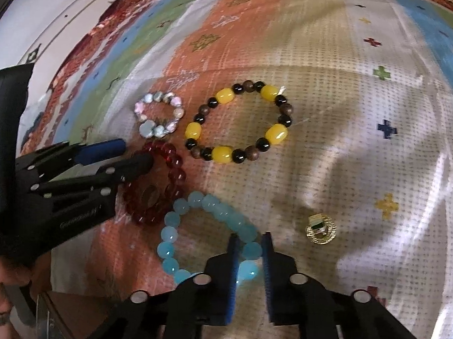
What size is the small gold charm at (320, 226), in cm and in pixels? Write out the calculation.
Actual size ≈ 1.8 cm
Endpoints: (319, 244), (322, 213)
Size in pixels = sqrt((322 - 319)^2 + (244 - 213)^2) = 31 px
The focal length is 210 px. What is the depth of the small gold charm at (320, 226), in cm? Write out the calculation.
Depth = focal length * actual size / size in pixels = 210 * 1.8 / 31 = 12.2 cm
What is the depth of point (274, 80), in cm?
15.1
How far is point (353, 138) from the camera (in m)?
0.122
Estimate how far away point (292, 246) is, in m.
0.114
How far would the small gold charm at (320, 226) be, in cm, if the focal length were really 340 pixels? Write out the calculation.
Depth = focal length * actual size / size in pixels = 340 * 1.8 / 31 = 19.7 cm
